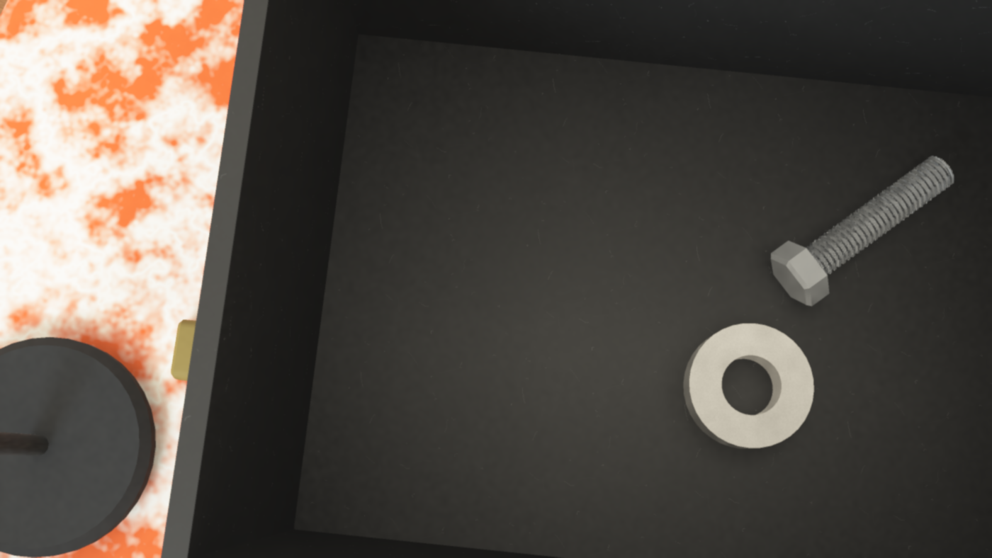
Report the depth value at the bolt seen at 857,231. In centimeters, please. Digits only. 61.4
Which one is deeper in the image, the surface at 591,42 or the surface at 238,429? surface at 591,42
Would you say the surface at 479,227 or the surface at 237,453 is farther from the camera? surface at 479,227
